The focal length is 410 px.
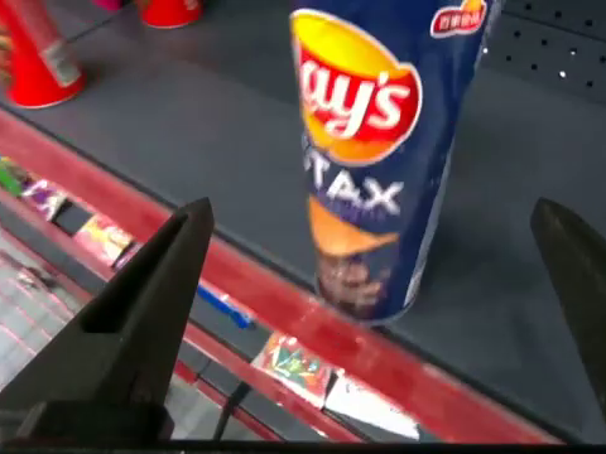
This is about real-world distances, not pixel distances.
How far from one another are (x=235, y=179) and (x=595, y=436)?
27.7cm

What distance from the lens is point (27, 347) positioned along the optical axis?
125.1 cm

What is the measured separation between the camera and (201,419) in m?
1.11

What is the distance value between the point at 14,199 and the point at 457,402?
96.1cm

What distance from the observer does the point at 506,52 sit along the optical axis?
38.4 centimetres

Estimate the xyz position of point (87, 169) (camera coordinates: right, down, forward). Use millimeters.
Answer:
(-169, -45, 346)

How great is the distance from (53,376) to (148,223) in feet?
0.86

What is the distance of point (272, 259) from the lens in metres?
0.28

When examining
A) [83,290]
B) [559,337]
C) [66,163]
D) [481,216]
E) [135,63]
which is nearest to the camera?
[559,337]

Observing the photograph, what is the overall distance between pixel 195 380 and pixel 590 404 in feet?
3.28

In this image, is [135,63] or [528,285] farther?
[135,63]

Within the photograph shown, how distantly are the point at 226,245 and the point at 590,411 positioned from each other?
0.774ft

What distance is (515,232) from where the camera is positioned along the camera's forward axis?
280 millimetres

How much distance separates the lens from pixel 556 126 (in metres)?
0.34

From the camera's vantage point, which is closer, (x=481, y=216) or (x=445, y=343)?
(x=445, y=343)

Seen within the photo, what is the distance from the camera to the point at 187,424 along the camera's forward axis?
3.640 feet

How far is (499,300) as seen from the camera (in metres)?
0.25

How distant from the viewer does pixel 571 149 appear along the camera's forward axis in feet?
1.07

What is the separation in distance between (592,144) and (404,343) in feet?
0.81

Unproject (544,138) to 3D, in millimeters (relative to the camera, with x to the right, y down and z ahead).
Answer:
(205, -76, 336)

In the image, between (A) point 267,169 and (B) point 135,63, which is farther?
(B) point 135,63

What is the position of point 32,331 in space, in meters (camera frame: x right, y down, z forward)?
(-0.775, 0.301, 1.268)

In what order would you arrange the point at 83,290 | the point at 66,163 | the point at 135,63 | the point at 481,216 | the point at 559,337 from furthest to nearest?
the point at 83,290, the point at 135,63, the point at 66,163, the point at 481,216, the point at 559,337
